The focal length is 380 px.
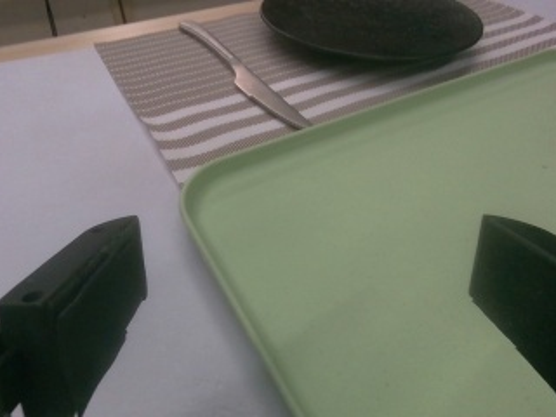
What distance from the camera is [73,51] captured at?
338 mm

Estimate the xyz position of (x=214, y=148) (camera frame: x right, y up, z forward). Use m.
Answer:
(-0.041, 0.039, 0.246)

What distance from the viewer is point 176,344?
0.157m

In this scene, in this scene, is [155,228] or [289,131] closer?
[155,228]

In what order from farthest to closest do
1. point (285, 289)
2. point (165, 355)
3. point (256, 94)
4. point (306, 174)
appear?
point (256, 94) > point (306, 174) > point (285, 289) > point (165, 355)

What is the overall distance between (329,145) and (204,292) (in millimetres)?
126

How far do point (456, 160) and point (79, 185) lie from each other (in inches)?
9.13

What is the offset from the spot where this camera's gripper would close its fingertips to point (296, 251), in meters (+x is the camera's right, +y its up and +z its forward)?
(0.001, -0.014, 0.075)

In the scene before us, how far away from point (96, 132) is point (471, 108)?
10.71 inches

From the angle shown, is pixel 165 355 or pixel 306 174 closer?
pixel 165 355

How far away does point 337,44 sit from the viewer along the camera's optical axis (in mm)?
336

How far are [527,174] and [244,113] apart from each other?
19.1 cm

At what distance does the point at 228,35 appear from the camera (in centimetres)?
37.0

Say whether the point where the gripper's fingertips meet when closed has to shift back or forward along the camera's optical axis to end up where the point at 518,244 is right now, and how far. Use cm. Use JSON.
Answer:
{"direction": "back", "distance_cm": 3.3}

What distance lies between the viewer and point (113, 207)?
206mm

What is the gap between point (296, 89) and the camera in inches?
11.87

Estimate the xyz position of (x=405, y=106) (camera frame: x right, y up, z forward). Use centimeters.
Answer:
(9.1, 7.3, 27.2)

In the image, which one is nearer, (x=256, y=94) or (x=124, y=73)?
(x=256, y=94)

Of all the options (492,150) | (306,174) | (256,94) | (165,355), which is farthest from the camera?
(256,94)

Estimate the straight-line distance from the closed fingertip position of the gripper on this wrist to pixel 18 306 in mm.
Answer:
74

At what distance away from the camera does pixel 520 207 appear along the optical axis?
216mm

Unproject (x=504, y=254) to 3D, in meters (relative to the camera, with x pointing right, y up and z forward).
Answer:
(0.051, -0.010, 0.084)

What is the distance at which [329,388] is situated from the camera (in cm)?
14.6

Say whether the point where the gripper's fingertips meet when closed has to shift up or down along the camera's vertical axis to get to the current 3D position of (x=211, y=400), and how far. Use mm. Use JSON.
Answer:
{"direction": "down", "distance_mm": 66}

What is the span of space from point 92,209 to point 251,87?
155 millimetres

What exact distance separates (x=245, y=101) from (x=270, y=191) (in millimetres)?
104

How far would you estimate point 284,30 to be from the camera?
1.094 ft
